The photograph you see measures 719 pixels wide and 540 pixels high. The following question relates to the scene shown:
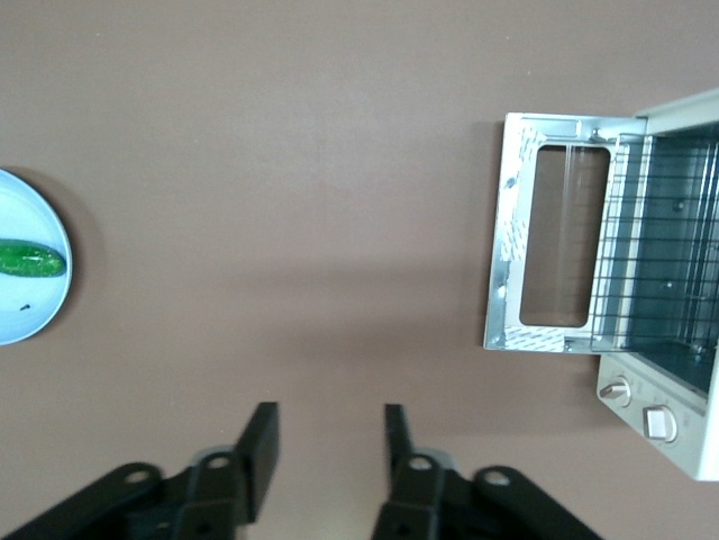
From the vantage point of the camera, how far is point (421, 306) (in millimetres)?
579

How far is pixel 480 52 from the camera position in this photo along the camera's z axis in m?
0.52

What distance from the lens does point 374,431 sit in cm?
60.9

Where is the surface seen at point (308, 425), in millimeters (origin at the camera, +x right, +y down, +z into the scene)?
(-79, 217, 605)

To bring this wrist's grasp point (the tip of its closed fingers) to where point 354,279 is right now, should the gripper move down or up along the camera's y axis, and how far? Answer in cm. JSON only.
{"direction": "up", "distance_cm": 4.2}

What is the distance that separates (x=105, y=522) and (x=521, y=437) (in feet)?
2.05

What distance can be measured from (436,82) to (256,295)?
35.2 centimetres

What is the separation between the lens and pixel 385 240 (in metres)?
0.56

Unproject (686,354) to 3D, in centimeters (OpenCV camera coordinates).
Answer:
(40.2, 10.5, 53.4)

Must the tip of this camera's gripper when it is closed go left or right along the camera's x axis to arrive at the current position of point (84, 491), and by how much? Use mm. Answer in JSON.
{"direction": "left", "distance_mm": 52}

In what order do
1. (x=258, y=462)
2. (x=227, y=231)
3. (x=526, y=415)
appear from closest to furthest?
(x=258, y=462) < (x=227, y=231) < (x=526, y=415)

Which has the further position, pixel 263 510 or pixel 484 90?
pixel 263 510

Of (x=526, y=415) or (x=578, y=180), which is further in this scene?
(x=526, y=415)

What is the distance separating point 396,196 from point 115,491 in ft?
1.60

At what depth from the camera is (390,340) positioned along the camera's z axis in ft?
1.92

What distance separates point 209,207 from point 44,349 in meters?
0.30

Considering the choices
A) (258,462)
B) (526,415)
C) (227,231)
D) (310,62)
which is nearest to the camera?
(258,462)

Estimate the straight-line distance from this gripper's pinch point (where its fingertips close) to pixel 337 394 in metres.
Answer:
0.46

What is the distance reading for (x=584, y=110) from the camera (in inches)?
21.17

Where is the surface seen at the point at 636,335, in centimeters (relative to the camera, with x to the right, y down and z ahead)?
(34.6, 8.3, 54.7)

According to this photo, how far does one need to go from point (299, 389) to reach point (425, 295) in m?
0.22

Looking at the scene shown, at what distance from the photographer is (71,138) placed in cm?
53.0

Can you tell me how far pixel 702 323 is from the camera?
0.55m

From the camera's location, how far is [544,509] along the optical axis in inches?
3.51

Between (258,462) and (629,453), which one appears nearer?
(258,462)

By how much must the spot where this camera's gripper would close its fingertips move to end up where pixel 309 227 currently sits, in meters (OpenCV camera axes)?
(-0.061, -0.108, 0.401)

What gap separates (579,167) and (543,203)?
63 millimetres
